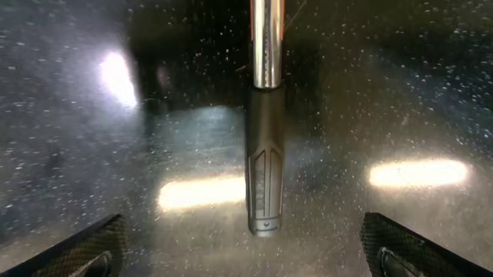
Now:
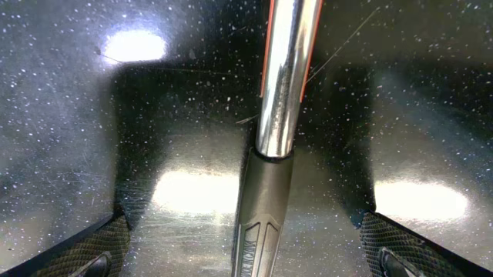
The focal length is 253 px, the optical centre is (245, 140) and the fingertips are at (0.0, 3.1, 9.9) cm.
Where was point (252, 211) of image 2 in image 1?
[257, 141]
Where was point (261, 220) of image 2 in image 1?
[265, 147]
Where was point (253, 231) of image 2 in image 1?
[260, 160]
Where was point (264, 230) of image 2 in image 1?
[269, 157]
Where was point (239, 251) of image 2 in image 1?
[251, 183]
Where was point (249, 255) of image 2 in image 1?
[260, 185]
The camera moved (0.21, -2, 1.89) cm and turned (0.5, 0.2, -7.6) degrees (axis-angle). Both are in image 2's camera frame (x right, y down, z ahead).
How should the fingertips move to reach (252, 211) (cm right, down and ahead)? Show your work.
Same point in image 1: (257, 141)
Lens distortion: small
With the camera's turn undone = (257, 141) rotated by (-0.5, -0.2, 7.6) degrees = (256, 145)
Disparity in y = 145 − 211 = -66 px
Pixels from centre = 145 − 140 = 5 px
Depth = (focal length × move down − pixels from centre × move ahead) / disparity = (253 × (-2) − 5 × 1.89) / (-66) = (-506 − 9.45) / (-66) = -515.45 / (-66) = 7.8 cm
Right of the camera = (x − centre x) × depth / focal length = (252 − 245) × 7.8 / 253 = 0.2 cm
Down from the camera = (y − centre y) × depth / focal length = (211 − 140) × 7.8 / 253 = 2.2 cm
From the fingertips = (right, down, depth) − fingertips = (0.2, 2.2, 7.8) − (0.0, 3.1, 9.9) = (0.2, -0.9, -2.1) cm
Would the fingertips close on that exact spot? maybe
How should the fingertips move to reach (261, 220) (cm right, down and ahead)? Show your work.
Same point in image 1: (265, 147)
Lens distortion: small
With the camera's turn undone = (265, 147) rotated by (-0.5, -0.2, 7.6) degrees = (263, 152)
Disparity in y = 152 − 220 = -68 px
Pixels from centre = 152 − 140 = 12 px
Depth = (focal length × move down − pixels from centre × move ahead) / disparity = (253 × (-2) − 12 × 1.89) / (-68) = (-506 − 22.68) / (-68) = -528.68 / (-68) = 7.8 cm
Right of the camera = (x − centre x) × depth / focal length = (261 − 245) × 7.8 / 253 = 0.5 cm
Down from the camera = (y − centre y) × depth / focal length = (220 − 140) × 7.8 / 253 = 2.5 cm
From the fingertips = (right, down, depth) − fingertips = (0.5, 2.5, 7.8) − (0.0, 3.1, 9.9) = (0.5, -0.6, -2.1) cm
Would the fingertips close on that exact spot? maybe
